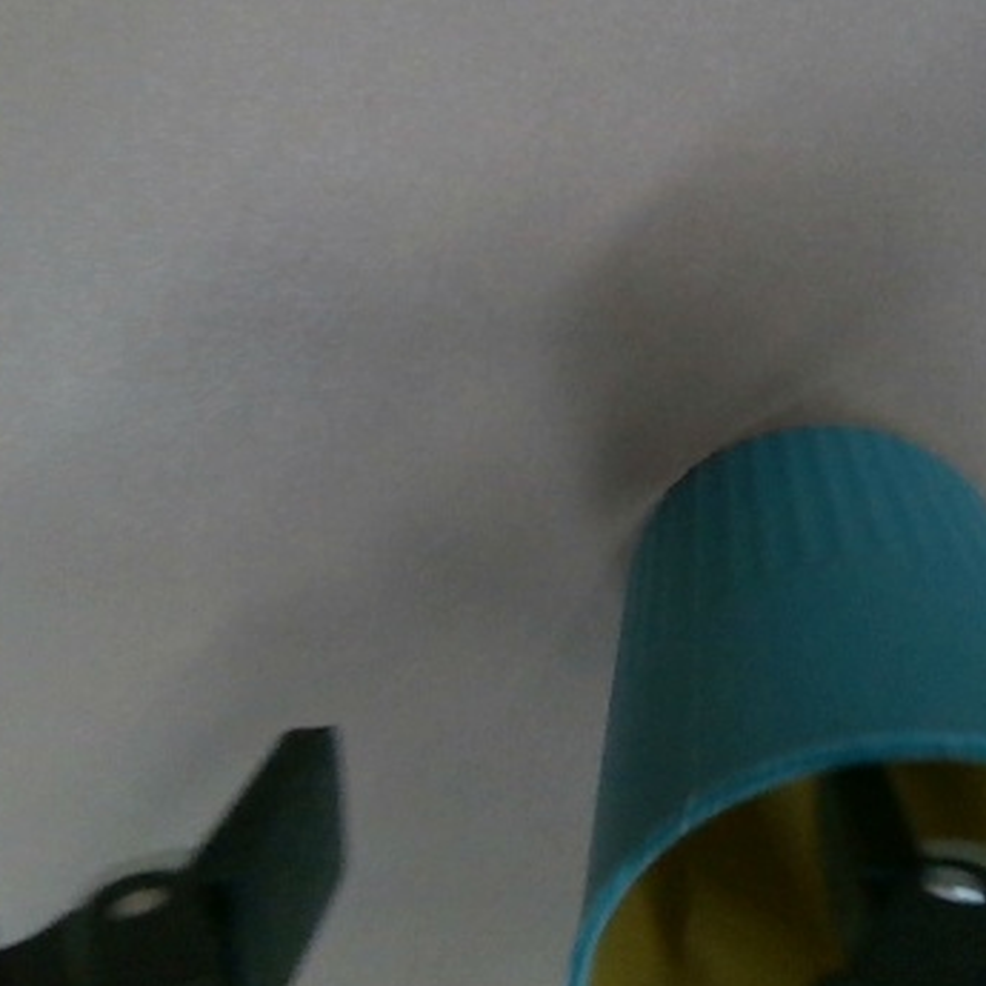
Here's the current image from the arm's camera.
Before grasping the dark teal ribbed cup at [841, 618], what lateral and vertical alignment move is needed? Use cm. Count right and down as positive. Write "n/a" for anything that's not in the picture.
(+4, -3)
